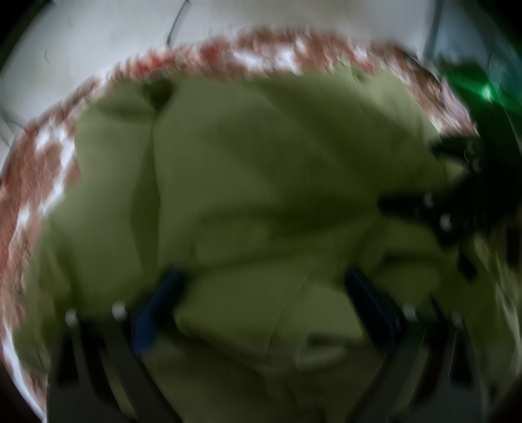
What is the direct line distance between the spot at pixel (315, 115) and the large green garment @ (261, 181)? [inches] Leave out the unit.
3.4
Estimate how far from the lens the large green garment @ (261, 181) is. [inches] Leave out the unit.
5.0
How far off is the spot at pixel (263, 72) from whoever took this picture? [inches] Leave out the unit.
15.2
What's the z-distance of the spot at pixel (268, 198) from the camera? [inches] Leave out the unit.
4.9
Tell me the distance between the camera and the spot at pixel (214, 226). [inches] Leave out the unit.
4.5
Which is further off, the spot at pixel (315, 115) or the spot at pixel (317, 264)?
spot at pixel (315, 115)
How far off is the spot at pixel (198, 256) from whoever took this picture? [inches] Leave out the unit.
4.3
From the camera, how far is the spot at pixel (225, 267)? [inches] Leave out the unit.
4.3
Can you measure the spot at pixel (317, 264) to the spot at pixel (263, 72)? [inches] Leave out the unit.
17.8
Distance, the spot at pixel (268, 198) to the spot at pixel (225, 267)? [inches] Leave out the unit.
1.9
